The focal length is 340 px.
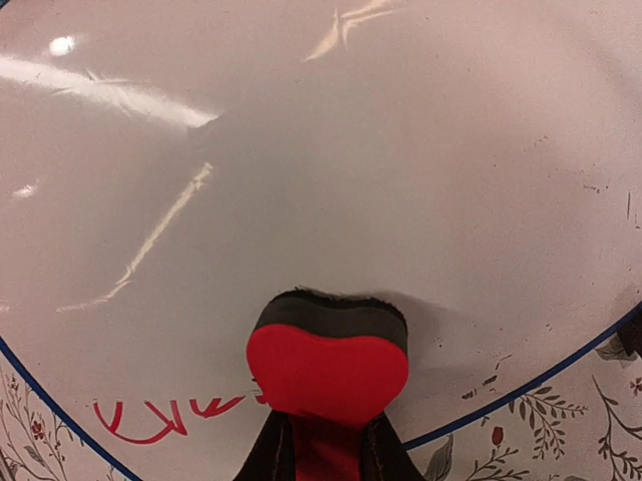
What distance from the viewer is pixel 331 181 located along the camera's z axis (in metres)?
0.08

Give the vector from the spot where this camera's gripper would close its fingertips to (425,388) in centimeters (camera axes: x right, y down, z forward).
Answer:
(3.6, 0.1, 1.7)

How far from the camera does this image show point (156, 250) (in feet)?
0.28

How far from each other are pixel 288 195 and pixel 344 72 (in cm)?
3.3

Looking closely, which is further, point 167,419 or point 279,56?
point 167,419

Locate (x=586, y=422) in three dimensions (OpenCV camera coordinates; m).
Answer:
(0.138, 0.096, 0.124)

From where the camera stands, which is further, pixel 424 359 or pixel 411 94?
pixel 424 359

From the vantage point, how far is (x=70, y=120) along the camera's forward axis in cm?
6.9

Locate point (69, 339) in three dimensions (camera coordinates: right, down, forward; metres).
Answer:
(-0.083, 0.033, 0.088)

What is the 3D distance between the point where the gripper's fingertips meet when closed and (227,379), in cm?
3.3

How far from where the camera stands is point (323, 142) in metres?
0.08

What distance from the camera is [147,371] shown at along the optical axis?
0.312ft

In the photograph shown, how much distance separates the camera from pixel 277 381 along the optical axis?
0.08 meters

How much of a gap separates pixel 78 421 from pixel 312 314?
0.365 feet

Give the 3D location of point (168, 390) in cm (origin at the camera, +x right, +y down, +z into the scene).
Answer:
(-5.1, 5.0, 9.8)

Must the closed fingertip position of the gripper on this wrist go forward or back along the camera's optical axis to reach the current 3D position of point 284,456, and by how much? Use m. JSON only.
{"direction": "back", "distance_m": 0.024}

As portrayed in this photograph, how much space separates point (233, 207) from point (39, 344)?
8.9 centimetres

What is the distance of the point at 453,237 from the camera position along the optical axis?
9.3 cm

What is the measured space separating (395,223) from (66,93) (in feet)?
0.31

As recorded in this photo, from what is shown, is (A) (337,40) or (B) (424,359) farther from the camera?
(B) (424,359)

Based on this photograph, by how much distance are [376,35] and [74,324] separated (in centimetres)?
12.0

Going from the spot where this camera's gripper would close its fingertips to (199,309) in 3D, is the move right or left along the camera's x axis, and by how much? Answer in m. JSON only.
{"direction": "left", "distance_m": 0.036}

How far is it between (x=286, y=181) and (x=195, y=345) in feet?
0.18

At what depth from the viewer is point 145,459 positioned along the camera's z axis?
10.7cm

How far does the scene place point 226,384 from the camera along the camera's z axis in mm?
99
